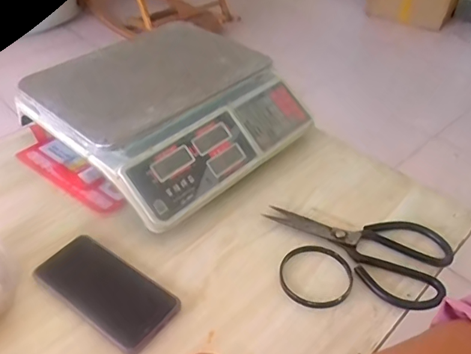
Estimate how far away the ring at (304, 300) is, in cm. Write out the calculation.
Endpoints: (279, 277), (353, 277)
Physical span ≈ 8.6 cm
Apparent span = 353 − 279 = 74 px
Focal length ≈ 470 px
Distance = focal length × physical span / apparent span = 470 × 8.6 / 74 = 54.6 cm
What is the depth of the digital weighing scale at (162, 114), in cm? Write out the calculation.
Endpoints: (15, 96), (311, 124)
Physical span ≈ 44.4 cm
Apparent span = √((311 − 15)² + (124 − 96)²) = 297 px
Distance = focal length × physical span / apparent span = 470 × 44.4 / 297 = 70.3 cm
